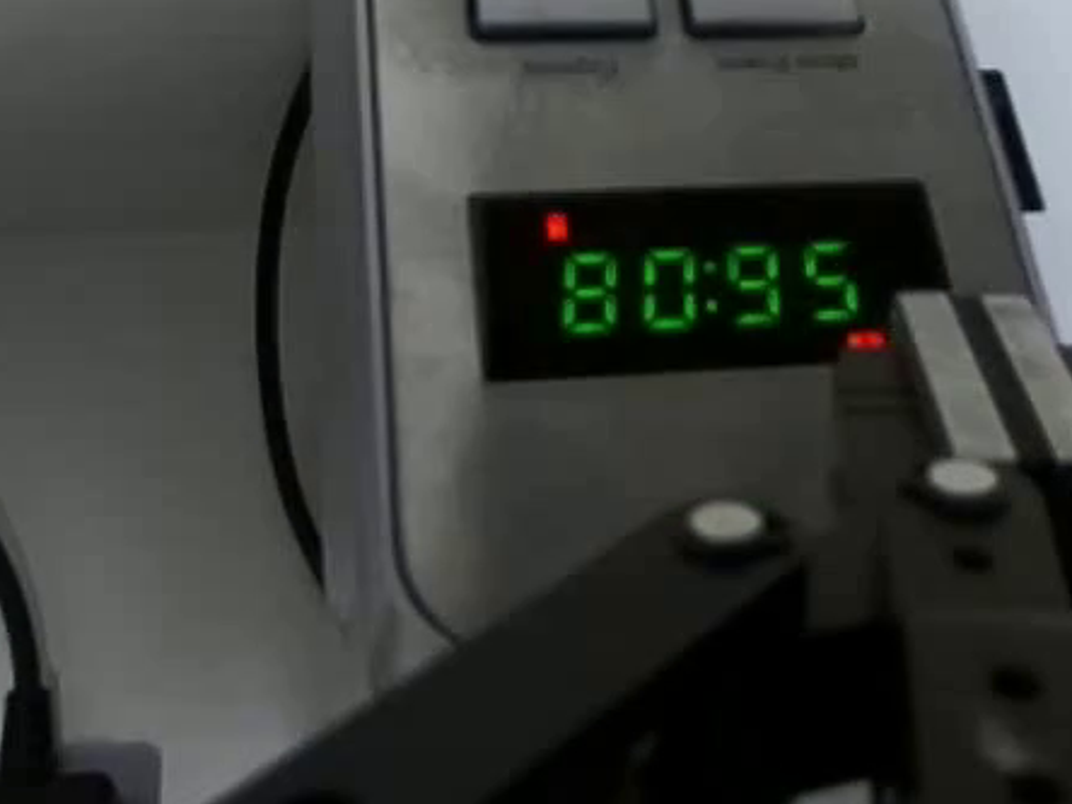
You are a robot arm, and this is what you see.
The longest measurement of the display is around 5.4cm.
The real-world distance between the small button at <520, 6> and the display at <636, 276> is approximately 4.0cm.
